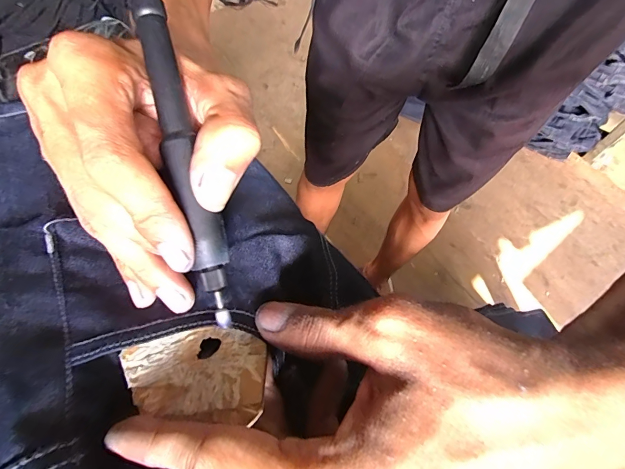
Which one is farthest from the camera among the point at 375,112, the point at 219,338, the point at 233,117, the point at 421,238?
the point at 421,238

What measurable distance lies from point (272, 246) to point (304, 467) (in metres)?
0.105

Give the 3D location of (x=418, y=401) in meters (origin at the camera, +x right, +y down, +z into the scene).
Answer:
(0.032, 0.051, 0.112)

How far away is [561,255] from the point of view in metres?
1.281

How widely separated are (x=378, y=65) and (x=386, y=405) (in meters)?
0.433

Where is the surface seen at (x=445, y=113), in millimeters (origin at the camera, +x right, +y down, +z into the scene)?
(196, -178, 540)

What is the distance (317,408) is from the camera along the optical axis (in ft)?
0.533

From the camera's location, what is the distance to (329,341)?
0.469ft

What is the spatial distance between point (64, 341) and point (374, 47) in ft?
1.435

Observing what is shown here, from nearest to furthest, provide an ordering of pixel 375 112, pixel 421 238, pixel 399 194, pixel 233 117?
pixel 233 117
pixel 375 112
pixel 421 238
pixel 399 194

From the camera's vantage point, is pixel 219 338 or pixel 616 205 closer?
pixel 219 338

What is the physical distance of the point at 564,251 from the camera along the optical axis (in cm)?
129.0

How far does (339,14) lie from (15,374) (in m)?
0.468

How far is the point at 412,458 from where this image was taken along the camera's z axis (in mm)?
105

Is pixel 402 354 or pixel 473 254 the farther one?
pixel 473 254

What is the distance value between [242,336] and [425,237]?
2.353 feet

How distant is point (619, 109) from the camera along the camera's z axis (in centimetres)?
125.1

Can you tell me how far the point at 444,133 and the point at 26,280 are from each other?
0.535m

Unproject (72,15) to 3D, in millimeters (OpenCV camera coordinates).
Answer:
(-1014, -926, 1555)

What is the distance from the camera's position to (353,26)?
1.458ft

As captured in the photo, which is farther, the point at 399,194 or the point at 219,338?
the point at 399,194

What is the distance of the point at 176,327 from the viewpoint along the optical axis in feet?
0.561

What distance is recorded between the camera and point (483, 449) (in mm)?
106
